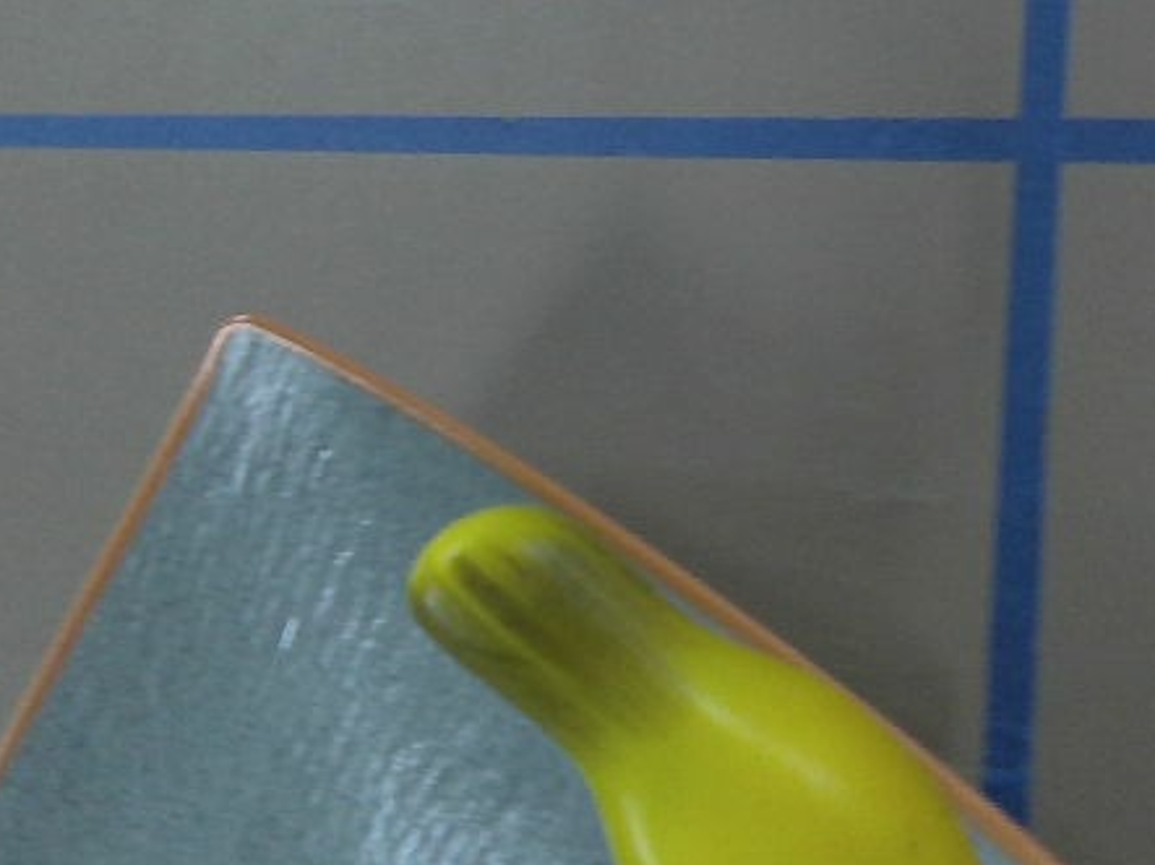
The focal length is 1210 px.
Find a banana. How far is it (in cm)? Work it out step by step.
Position in the image: (793, 855)
Edge pixels: (607, 842), (842, 693)
Size in pixels = √((842 − 607)² + (842 − 693)²) = 278 px
True size ≈ 3.7 cm
Depth = focal length × true size ÷ size in pixels = 1210 × 3.7 ÷ 278 = 16.1 cm
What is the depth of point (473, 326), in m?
0.306
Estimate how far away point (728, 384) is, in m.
0.280
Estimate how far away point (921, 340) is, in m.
0.264
